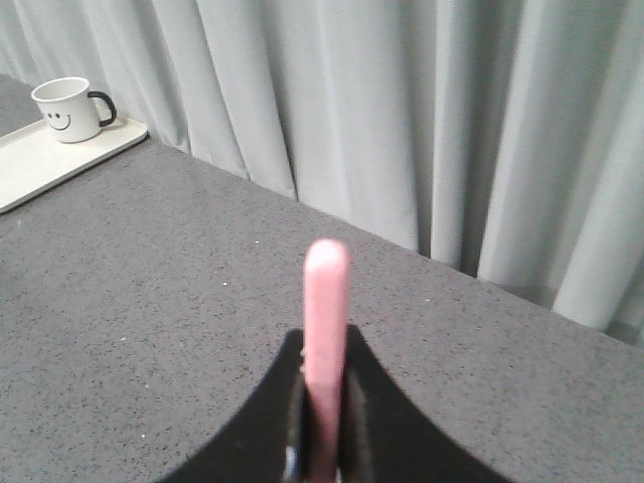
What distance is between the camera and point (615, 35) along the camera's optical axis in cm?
40.1

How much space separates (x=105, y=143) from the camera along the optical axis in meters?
0.867

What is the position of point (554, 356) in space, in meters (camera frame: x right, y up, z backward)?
(0.232, -0.124, -0.490)

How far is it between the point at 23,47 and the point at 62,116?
34.2 cm

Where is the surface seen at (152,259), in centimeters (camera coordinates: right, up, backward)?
(-21.5, -3.8, -64.2)

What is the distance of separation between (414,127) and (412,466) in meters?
0.507

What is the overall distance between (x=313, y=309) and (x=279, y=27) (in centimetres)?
55.4

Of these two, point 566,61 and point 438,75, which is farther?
point 438,75

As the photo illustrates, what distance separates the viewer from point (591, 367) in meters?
0.479

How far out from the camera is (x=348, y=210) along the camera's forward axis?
66.0 centimetres

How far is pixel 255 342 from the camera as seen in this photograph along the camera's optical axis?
528 millimetres

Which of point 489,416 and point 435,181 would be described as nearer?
point 489,416

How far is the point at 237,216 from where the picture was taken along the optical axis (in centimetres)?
69.8

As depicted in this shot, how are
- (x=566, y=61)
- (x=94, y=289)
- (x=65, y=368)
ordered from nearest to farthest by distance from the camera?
(x=566, y=61) → (x=65, y=368) → (x=94, y=289)

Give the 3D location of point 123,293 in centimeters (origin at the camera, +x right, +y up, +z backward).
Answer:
(-23.5, -7.6, -59.8)

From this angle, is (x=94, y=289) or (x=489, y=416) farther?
(x=94, y=289)

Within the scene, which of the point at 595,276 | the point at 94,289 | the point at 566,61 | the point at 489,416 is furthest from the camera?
the point at 94,289

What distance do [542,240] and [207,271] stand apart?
0.390m

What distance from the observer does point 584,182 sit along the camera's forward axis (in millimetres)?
479

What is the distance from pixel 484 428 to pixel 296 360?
15.89 inches

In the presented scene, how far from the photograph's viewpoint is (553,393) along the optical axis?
46.0 cm

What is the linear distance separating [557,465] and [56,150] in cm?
86.3

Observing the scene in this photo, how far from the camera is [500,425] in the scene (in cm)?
44.1
